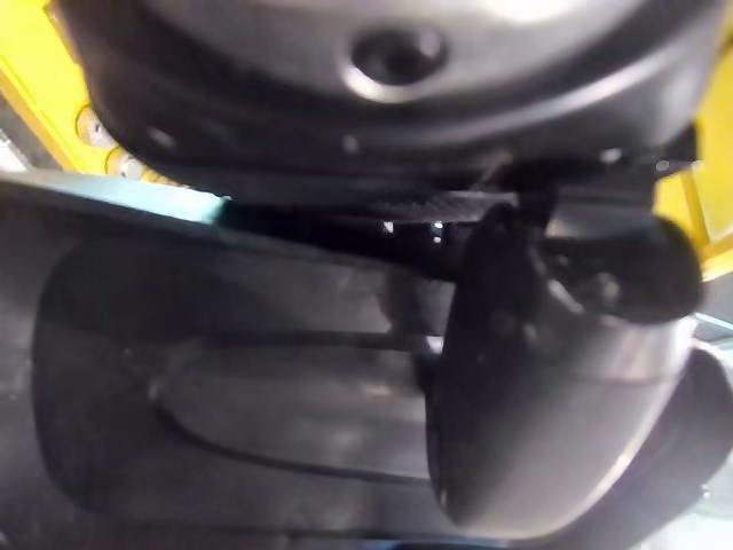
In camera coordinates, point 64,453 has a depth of 9 cm.
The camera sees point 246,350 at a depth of 9 cm.
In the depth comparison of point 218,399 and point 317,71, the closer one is point 317,71.
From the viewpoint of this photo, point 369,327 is 9 cm away.
